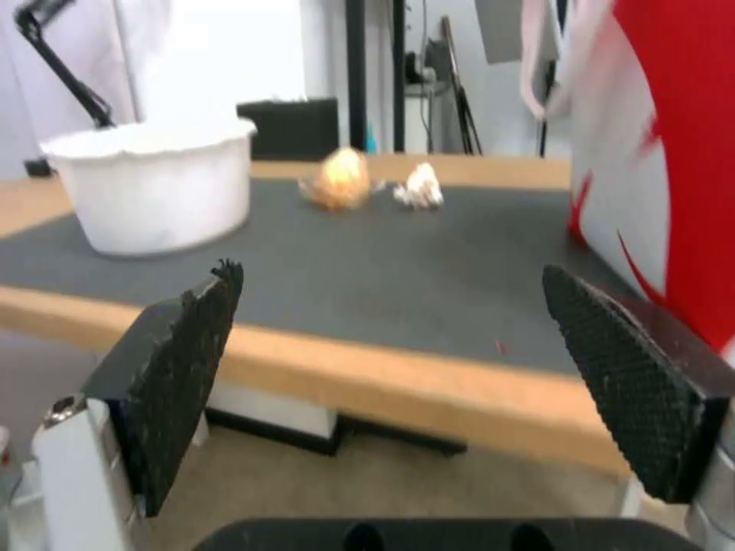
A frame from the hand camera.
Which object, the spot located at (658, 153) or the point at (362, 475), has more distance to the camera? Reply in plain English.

It's the point at (362, 475).

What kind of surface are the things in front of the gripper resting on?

A dark grey tabletop with light wood edges

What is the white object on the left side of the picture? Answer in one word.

Bowl

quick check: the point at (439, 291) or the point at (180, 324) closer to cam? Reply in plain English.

Closer: the point at (180, 324)

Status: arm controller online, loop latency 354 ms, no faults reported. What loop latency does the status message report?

The reported loop latency is 354 ms.

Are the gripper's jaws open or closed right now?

Wide open

